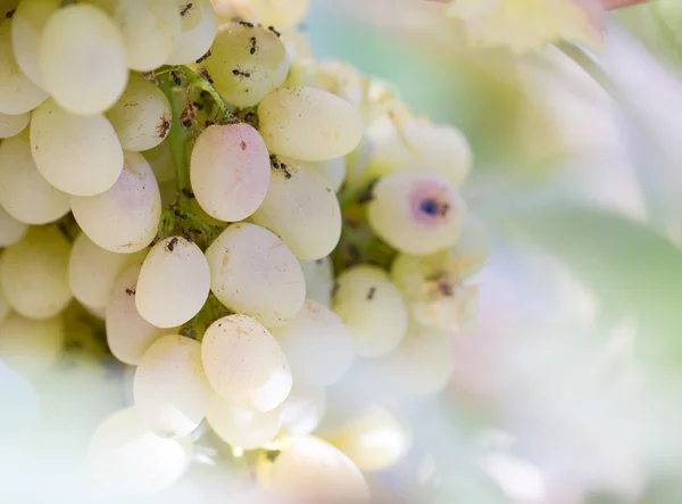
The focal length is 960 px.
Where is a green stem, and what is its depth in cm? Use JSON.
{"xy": [177, 147], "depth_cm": 22.2}
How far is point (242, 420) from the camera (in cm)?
22.2
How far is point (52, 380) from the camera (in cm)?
25.9
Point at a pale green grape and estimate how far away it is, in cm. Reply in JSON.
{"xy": [82, 59], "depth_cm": 16.9}
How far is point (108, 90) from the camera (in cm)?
17.2
